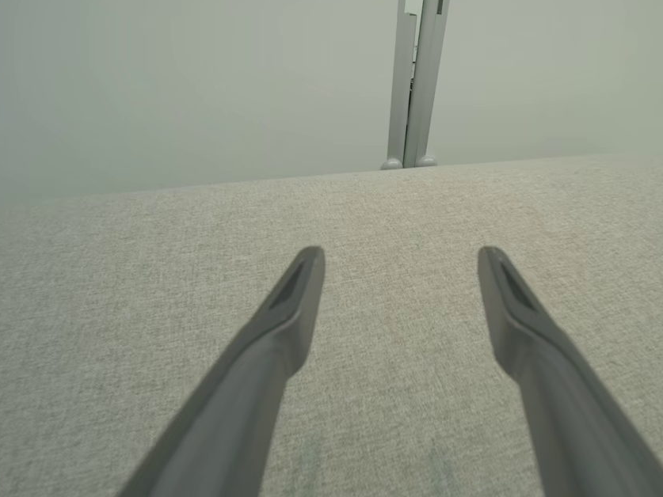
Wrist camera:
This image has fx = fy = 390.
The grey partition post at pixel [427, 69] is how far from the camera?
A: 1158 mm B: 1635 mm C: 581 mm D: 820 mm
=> C: 581 mm
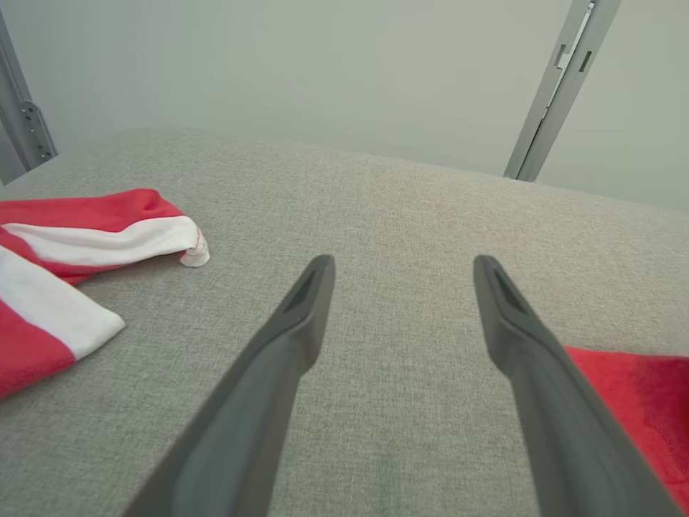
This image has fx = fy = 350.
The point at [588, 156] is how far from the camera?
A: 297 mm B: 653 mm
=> B: 653 mm
